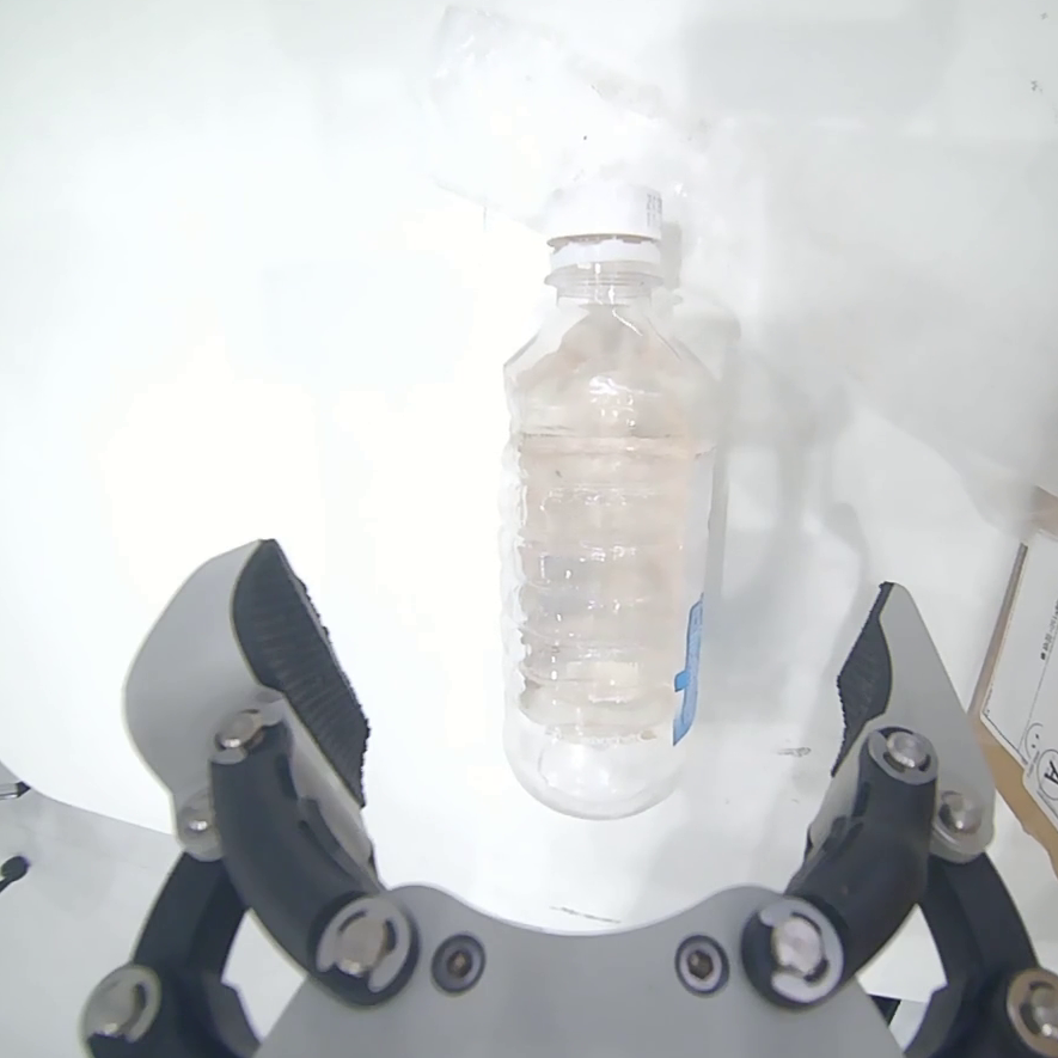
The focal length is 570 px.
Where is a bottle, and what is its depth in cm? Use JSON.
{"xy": [610, 457], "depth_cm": 14.2}
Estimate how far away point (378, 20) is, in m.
0.160
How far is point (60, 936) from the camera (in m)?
1.430
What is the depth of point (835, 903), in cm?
6.5
